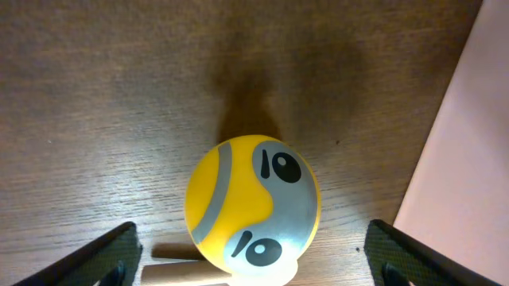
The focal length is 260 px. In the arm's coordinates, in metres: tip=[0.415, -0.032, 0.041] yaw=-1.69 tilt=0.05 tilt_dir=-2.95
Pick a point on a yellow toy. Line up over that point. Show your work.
Yellow toy: at (251, 209)
Spot straight below the gripper: (252, 235)
Offset right in the picture ≈ 0.000 m
Offset up in the picture ≈ 0.014 m
Picture right, in the arm's axes = (cos(yaw), sin(yaw)) = (cos(-1.69), sin(-1.69)) = (-0.119, -0.993)
Picture up, in the arm's axes = (-sin(yaw), cos(yaw)) = (0.993, -0.119)
Move = offset right × picture right + offset up × picture up = 0.000 × (-0.119, -0.993) + 0.014 × (0.993, -0.119) = (0.014, -0.002) m
Target = tip + move = (0.415, -0.032) + (0.014, -0.002) = (0.429, -0.034) m
Length of the move = √(0.014² + (-0.002)²) = 0.014 m
Lined up already (within 0.02 m)? 0.014 < 0.02, so yes
